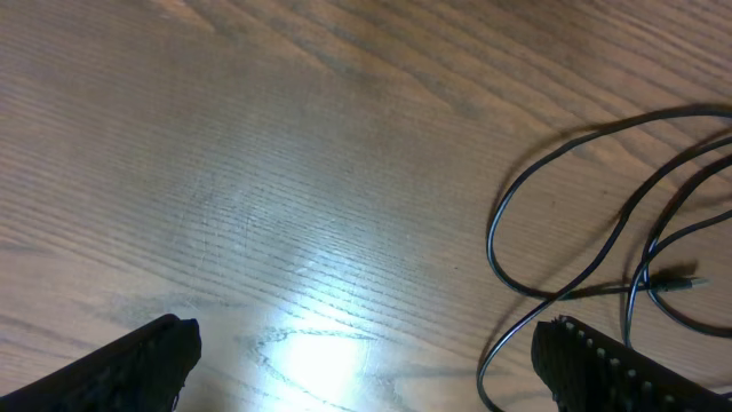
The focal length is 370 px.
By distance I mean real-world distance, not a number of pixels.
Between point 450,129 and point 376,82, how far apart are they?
0.059 meters

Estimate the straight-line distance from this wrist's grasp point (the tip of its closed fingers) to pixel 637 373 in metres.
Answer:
0.057

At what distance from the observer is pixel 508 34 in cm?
23.9

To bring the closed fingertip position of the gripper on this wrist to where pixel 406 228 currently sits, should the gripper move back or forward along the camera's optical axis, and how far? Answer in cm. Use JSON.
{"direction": "forward", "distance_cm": 17.7}

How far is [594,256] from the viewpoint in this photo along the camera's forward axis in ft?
0.932

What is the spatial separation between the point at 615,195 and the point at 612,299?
0.285ft

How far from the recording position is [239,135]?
0.250 meters

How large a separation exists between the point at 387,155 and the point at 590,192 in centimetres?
15.2

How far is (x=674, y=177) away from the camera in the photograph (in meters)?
0.269

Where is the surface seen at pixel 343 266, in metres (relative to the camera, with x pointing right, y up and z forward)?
(-0.019, -0.044, 0.278)

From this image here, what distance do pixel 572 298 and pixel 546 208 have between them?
3.17 inches

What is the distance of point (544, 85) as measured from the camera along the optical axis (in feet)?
0.814

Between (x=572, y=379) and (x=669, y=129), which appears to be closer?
(x=572, y=379)

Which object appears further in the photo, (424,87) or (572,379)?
(424,87)

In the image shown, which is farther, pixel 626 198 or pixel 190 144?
pixel 626 198

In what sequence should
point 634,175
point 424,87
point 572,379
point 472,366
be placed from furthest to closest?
point 472,366
point 634,175
point 424,87
point 572,379

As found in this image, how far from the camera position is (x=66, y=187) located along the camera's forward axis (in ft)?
0.839

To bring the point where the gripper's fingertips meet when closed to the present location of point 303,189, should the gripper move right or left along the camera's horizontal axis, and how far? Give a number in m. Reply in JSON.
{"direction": "left", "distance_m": 0.045}

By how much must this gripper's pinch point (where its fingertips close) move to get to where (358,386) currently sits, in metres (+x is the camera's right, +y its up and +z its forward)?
(-0.008, -0.116, 0.213)

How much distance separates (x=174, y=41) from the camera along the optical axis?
9.18 inches

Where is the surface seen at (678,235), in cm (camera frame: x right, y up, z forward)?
(23.7, -2.2, 28.0)

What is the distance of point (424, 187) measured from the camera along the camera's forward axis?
26.4 centimetres

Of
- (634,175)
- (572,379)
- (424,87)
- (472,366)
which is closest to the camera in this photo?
(572,379)

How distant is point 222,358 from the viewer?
0.975 ft

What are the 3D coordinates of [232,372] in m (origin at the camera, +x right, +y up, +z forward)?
(-0.111, -0.135, 0.301)

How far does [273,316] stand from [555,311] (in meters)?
0.223

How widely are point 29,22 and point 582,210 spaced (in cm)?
38.9
